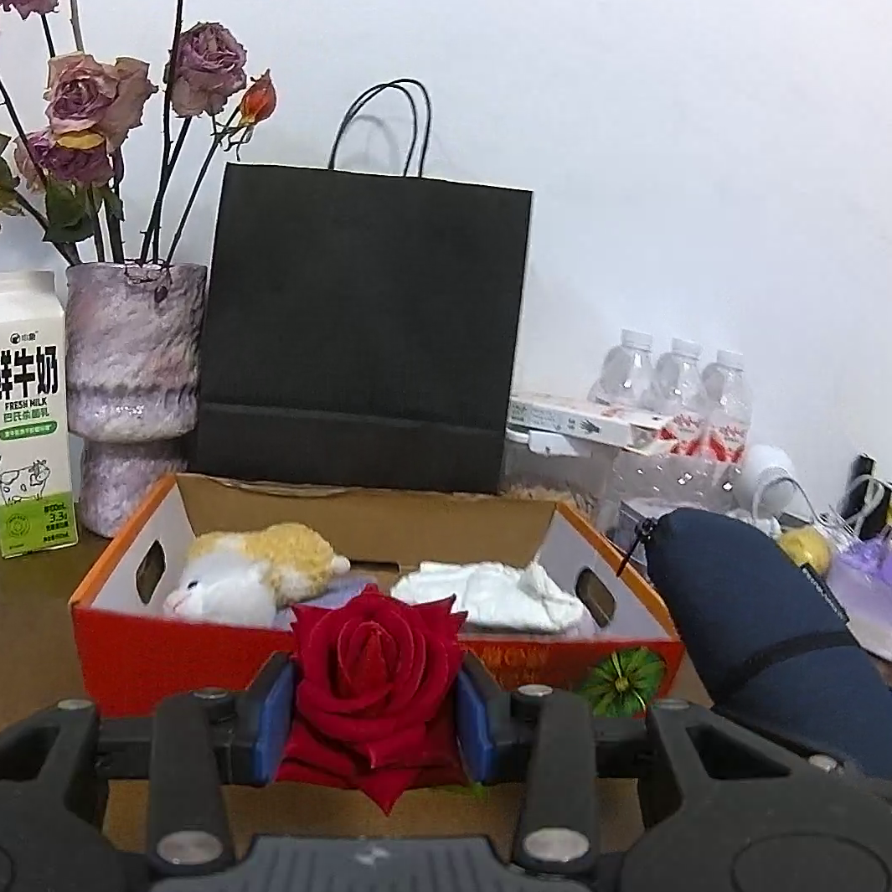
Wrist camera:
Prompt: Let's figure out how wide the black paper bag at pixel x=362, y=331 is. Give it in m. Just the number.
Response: 0.249

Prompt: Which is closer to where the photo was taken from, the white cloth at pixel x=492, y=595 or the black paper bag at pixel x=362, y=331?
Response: white cloth

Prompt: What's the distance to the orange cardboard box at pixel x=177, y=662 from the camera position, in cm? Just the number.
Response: 28.9

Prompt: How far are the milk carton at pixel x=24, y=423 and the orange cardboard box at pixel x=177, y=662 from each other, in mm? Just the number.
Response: 280

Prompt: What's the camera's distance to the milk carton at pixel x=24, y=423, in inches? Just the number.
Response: 17.4

